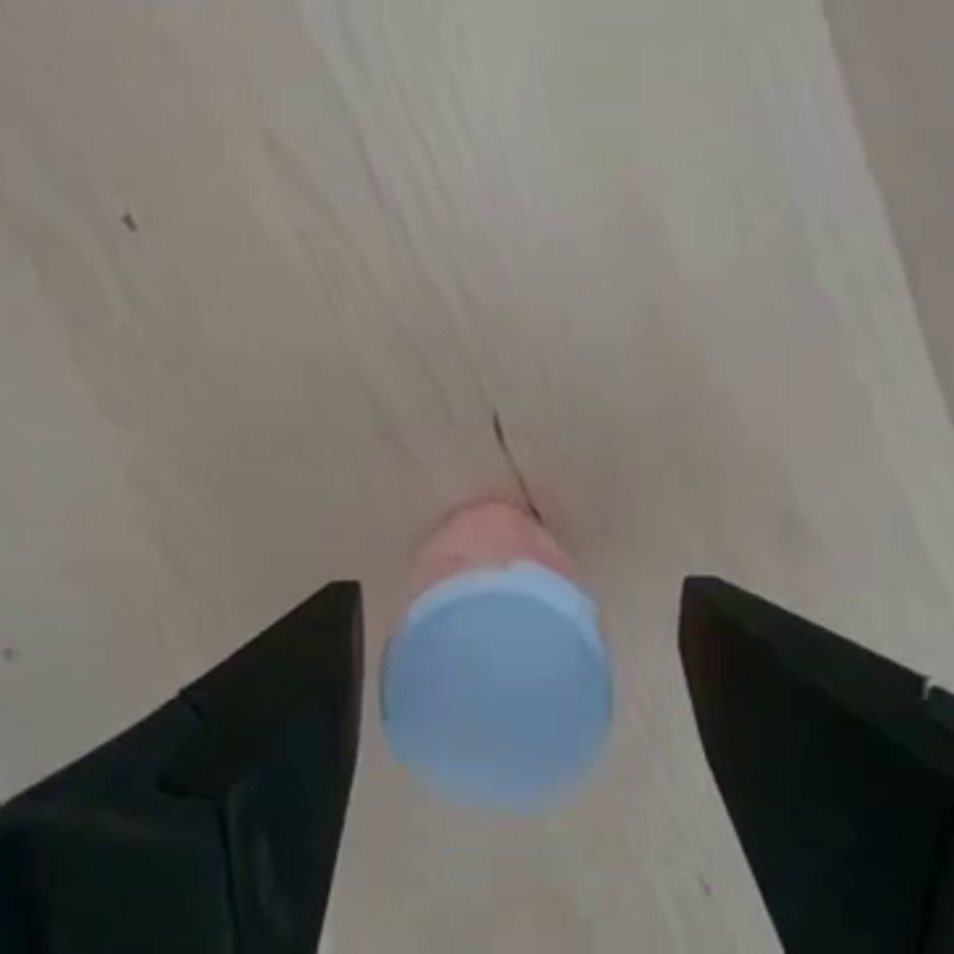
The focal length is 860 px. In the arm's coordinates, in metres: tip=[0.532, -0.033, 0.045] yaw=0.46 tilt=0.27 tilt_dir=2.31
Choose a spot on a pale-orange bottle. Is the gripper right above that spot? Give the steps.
Pale-orange bottle: pixel (494, 677)
Spot straight below the gripper: (534, 609)
Offset right in the picture ≈ -0.004 m
Offset up in the picture ≈ -0.004 m
Picture right, in the arm's axes = (cos(yaw), sin(yaw)) = (cos(0.46), sin(0.46)) = (0.896, 0.444)
Picture up, in the arm's axes = (-sin(yaw), cos(yaw)) = (-0.444, 0.896)
Move = offset right * picture right + offset up * picture up = -0.004 * (0.896, 0.444) + (-0.004) * (-0.444, 0.896) = (-0.002, -0.005) m
New position = tip + move = (0.532, -0.033) + (-0.002, -0.005) = (0.530, -0.038) m
Length of the move = sqrt((-0.002)^2 + (-0.005)^2) = 0.005 m
Lined up (within 0.02 m)? 0.005 < 0.02, so yes
